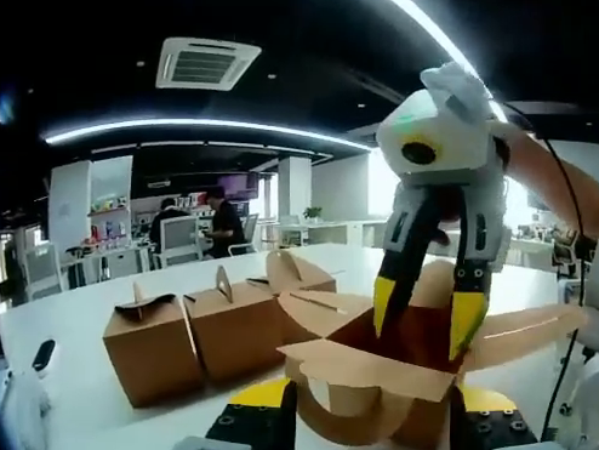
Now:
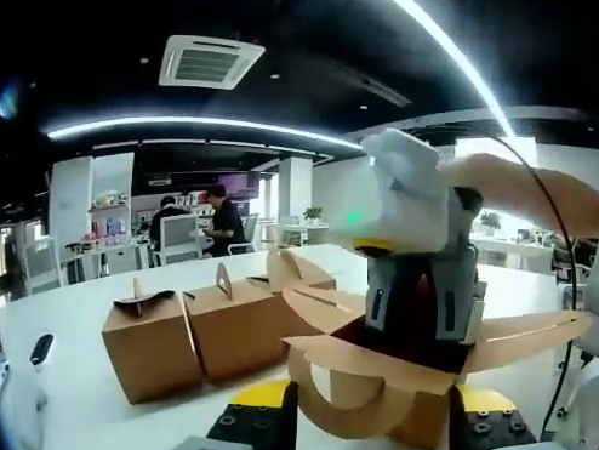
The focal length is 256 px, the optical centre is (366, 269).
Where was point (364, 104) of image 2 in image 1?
[361, 103]
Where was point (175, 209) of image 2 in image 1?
[175, 211]
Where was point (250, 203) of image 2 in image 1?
[250, 203]
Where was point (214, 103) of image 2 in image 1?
[211, 105]
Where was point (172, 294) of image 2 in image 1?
[173, 297]
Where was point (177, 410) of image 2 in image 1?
[180, 413]
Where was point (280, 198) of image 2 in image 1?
[280, 198]
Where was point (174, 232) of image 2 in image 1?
[174, 234]
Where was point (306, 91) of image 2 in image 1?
[303, 91]
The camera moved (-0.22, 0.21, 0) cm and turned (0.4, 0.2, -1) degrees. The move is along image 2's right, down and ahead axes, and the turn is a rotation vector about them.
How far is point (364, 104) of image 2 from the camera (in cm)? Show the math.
Same point in image 1: (361, 103)
Lens distortion: too large to triangulate
Estimated depth ≈ 340.6 cm
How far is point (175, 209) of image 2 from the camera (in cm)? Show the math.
Same point in image 1: (175, 211)
Lens distortion: too large to triangulate
Estimated depth ≈ 205.3 cm
